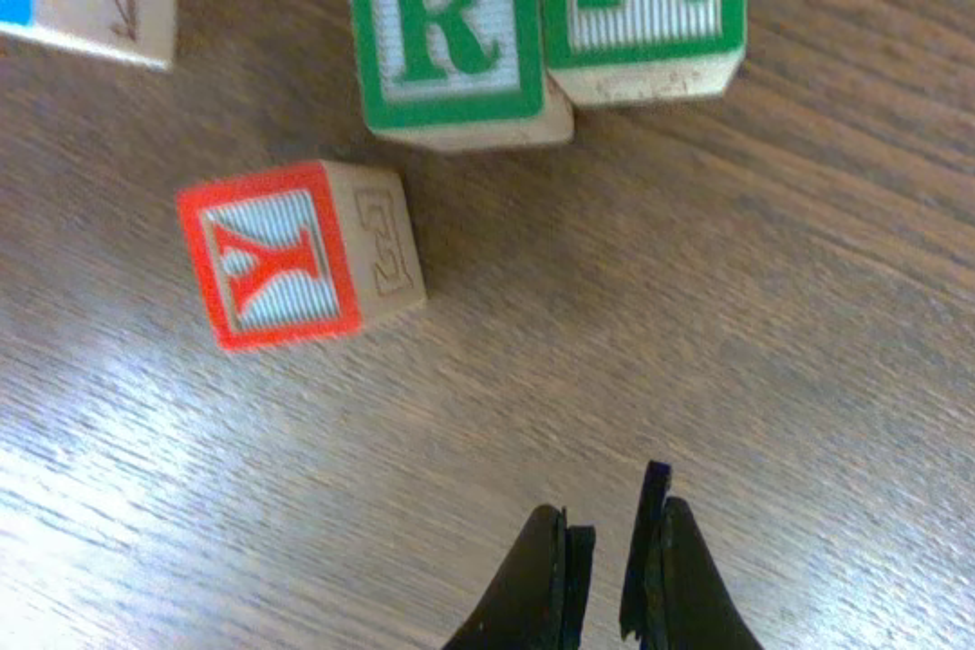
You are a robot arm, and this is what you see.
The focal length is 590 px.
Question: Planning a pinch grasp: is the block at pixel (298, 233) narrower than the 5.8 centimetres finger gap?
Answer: Yes.

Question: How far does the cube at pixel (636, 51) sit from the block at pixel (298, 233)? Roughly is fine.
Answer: 6 centimetres.

